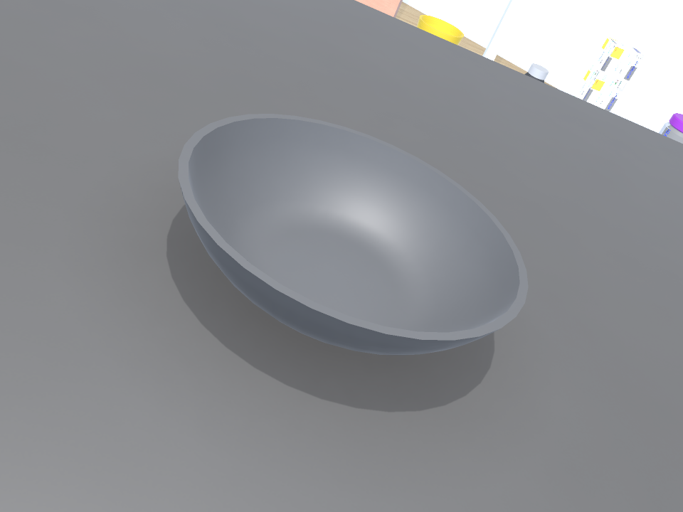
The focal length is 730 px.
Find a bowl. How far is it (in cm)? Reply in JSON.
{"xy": [348, 235], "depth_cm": 27.4}
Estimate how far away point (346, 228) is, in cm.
27.7
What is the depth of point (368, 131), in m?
0.369
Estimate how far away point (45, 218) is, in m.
0.225
